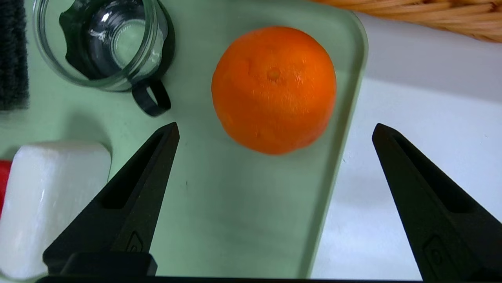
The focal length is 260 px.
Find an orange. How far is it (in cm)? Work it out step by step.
Pixel: (275, 87)
Endpoints: (259, 29), (290, 152)
Apparent size = √((290 - 259)² + (152 - 29)²) = 127 px
Actual size ≈ 6.7 cm
Depth = focal length × actual size / apparent size = 260 × 6.7 / 127 = 13.7 cm
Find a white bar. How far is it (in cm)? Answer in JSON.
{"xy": [50, 196], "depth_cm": 15.7}
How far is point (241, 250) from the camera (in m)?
0.21
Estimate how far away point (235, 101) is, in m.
0.13
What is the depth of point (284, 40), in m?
0.12
